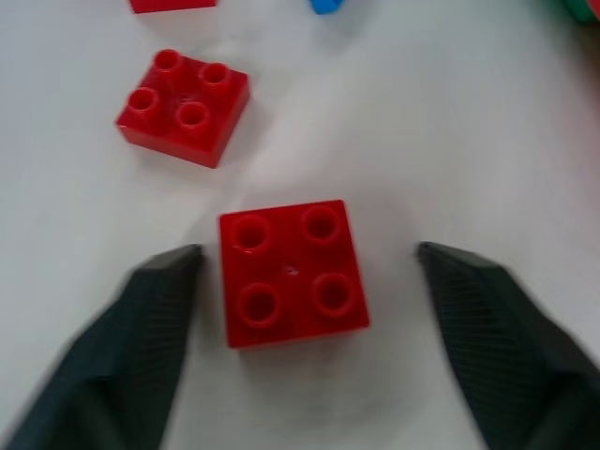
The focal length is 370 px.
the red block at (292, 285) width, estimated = 32 mm
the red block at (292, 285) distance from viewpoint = 85 mm
